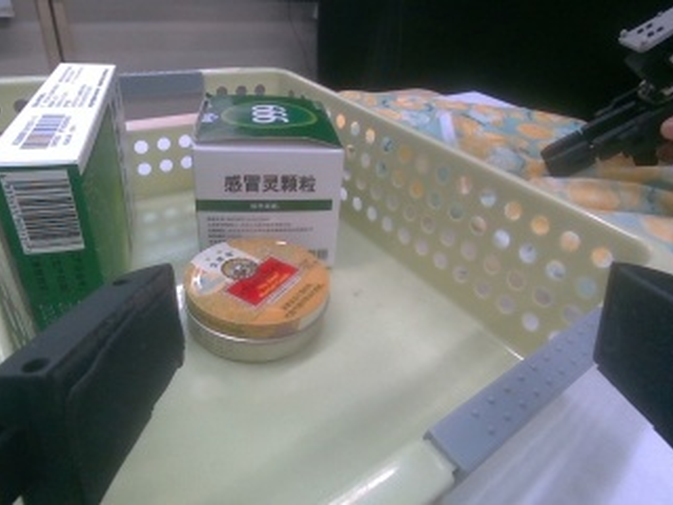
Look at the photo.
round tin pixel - 255,293
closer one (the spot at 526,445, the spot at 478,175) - The spot at 526,445
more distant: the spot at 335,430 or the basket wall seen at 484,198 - The basket wall seen at 484,198
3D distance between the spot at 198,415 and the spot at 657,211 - 40 centimetres
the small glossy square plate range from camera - No small glossy square plate in view
